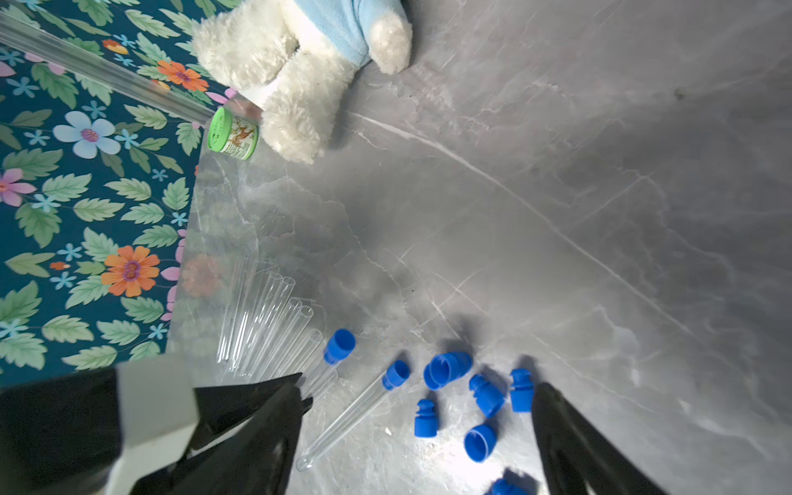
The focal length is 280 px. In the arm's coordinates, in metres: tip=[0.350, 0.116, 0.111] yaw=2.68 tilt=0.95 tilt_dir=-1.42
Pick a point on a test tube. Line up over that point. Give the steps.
Test tube: pixel (394, 377)
Where the gripper would land: (512, 366)
Error right in the image ≈ -0.085 m
Error up in the image ≈ -0.013 m
Image right, in the arm's axes = (cos(yaw), sin(yaw)) = (cos(2.68), sin(2.68)) = (-0.895, 0.445)
Image up, in the arm's axes = (-sin(yaw), cos(yaw)) = (-0.445, -0.895)
Move = error right × image right + error up × image up = -0.085 × (-0.895, 0.445) + (-0.013) × (-0.445, -0.895) = (0.082, -0.026) m
Goal = tip + move = (0.350, 0.116) + (0.082, -0.026) = (0.432, 0.090) m
Distance to move = √(0.082² + (-0.026)²) = 0.086 m
Lined up already (within 0.02 m)? 0.086 ≥ 0.02, so no
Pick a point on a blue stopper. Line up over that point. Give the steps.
Blue stopper: pixel (491, 399)
Where the gripper would land: (512, 366)
Error right in the image ≈ -0.010 m
Error up in the image ≈ -0.016 m
Image right, in the arm's axes = (cos(yaw), sin(yaw)) = (cos(2.68), sin(2.68)) = (-0.895, 0.445)
Image up, in the arm's axes = (-sin(yaw), cos(yaw)) = (-0.445, -0.895)
Move = error right × image right + error up × image up = -0.010 × (-0.895, 0.445) + (-0.016) × (-0.445, -0.895) = (0.016, 0.010) m
Goal = tip + move = (0.350, 0.116) + (0.016, 0.010) = (0.366, 0.126) m
Distance to move = √(0.016² + 0.010²) = 0.019 m
Lined up already (within 0.02 m)? 0.019 < 0.02, so yes
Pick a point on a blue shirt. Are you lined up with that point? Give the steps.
Blue shirt: pixel (345, 19)
Where the gripper would land: (512, 366)
Error right in the image ≈ -0.107 m
Error up in the image ≈ 0.276 m
Image right, in the arm's axes = (cos(yaw), sin(yaw)) = (cos(2.68), sin(2.68)) = (-0.895, 0.445)
Image up, in the arm's axes = (-sin(yaw), cos(yaw)) = (-0.445, -0.895)
Move = error right × image right + error up × image up = -0.107 × (-0.895, 0.445) + 0.276 × (-0.445, -0.895) = (-0.027, -0.295) m
Goal = tip + move = (0.350, 0.116) + (-0.027, -0.295) = (0.323, -0.179) m
Distance to move = √((-0.027)² + (-0.295)²) = 0.296 m
Lined up (within 0.02 m)? 0.296 ≥ 0.02, so no
